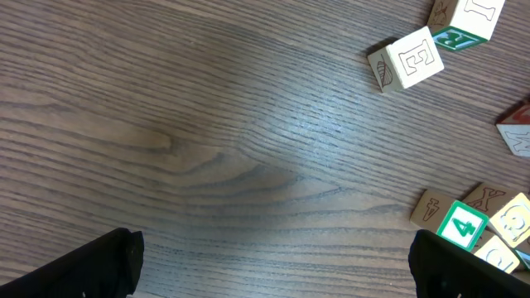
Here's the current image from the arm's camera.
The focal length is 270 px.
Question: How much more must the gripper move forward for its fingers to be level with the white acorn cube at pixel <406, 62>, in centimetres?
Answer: 10.9cm.

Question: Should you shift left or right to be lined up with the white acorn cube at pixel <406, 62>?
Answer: Right, that's it.

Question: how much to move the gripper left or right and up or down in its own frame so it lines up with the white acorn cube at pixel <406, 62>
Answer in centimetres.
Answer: It's 9.1cm right and 4.7cm up.

